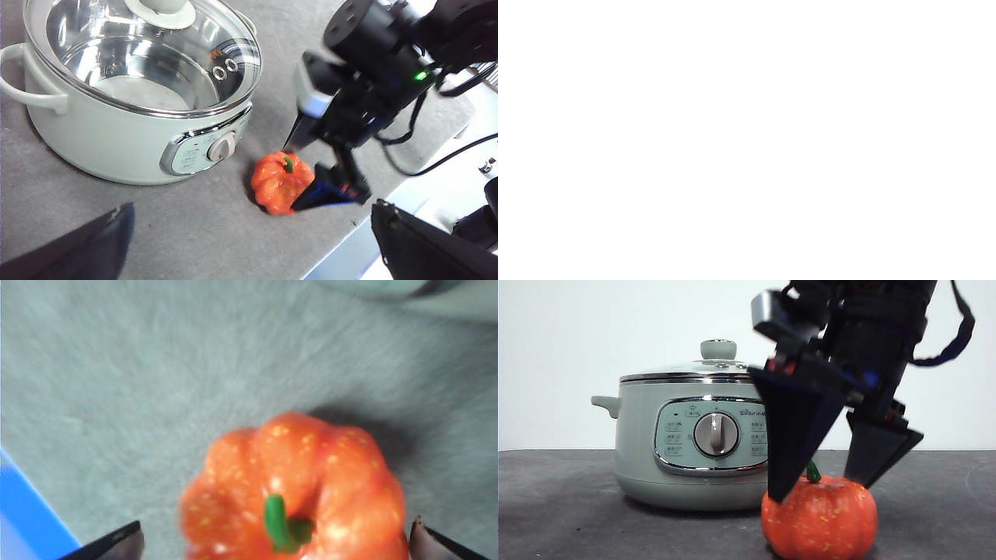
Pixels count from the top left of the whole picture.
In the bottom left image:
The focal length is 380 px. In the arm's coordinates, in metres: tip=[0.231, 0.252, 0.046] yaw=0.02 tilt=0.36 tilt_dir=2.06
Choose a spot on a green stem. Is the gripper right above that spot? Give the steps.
Green stem: at (282, 524)
Where the gripper would land: (278, 531)
Gap right in the picture ≈ 0.005 m
Gap up in the picture ≈ 0.008 m
Picture right, in the arm's axes = (cos(yaw), sin(yaw)) = (cos(0.02), sin(0.02)) = (1.000, 0.020)
Picture up, in the arm's axes = (-sin(yaw), cos(yaw)) = (-0.020, 1.000)
Move = gap right × picture right + gap up × picture up = 0.005 × (1.000, 0.020) + 0.008 × (-0.020, 1.000) = (0.005, 0.008) m
Target = tip + move = (0.231, 0.252) + (0.005, 0.008) = (0.236, 0.260) m
Length of the move = √(0.005² + 0.008²) = 0.009 m
Lined up (within 0.02 m)? 0.009 < 0.02, so yes
